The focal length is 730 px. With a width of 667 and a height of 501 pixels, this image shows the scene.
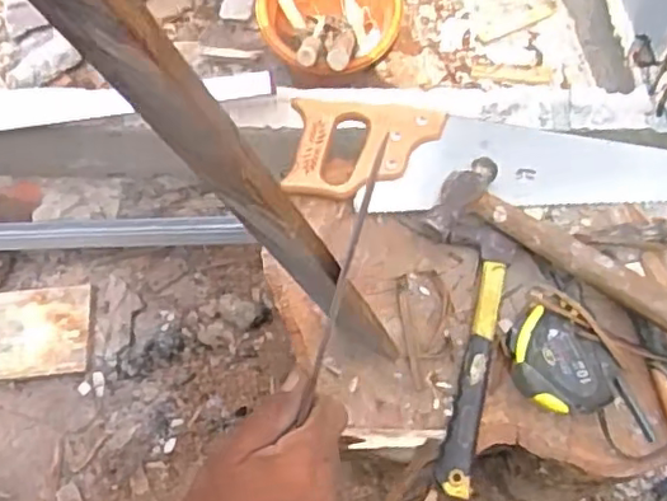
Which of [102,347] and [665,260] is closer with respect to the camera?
[665,260]

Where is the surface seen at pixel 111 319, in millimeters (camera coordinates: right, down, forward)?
(-398, 124, 1319)

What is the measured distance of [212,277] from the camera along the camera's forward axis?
136.2cm

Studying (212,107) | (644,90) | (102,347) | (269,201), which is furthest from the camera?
(102,347)

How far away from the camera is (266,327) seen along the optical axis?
1310mm

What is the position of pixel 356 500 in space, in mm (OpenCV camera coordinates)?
(39, 419, 1224)

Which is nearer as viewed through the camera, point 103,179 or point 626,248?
point 626,248

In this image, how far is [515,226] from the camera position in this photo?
2.293 ft

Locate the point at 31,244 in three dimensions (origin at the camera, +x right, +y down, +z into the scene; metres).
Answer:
(-0.521, -0.010, 1.274)

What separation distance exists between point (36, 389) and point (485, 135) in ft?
3.126

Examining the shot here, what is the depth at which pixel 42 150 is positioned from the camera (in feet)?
4.111

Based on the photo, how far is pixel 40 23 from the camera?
4.772ft

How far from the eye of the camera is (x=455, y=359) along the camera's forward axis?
0.697m

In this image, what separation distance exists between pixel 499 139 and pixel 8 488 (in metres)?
1.034

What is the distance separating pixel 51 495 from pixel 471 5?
3.946 ft

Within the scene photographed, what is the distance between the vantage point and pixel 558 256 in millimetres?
674

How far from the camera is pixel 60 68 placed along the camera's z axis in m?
1.414

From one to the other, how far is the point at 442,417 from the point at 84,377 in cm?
81.4

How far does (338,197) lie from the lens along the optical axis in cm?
74.6

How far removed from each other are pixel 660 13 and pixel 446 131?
56.3 centimetres

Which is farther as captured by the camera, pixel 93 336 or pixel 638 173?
pixel 93 336

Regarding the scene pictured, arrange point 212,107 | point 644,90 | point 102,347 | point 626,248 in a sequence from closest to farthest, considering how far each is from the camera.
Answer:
point 212,107, point 626,248, point 644,90, point 102,347

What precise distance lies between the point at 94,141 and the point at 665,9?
928mm
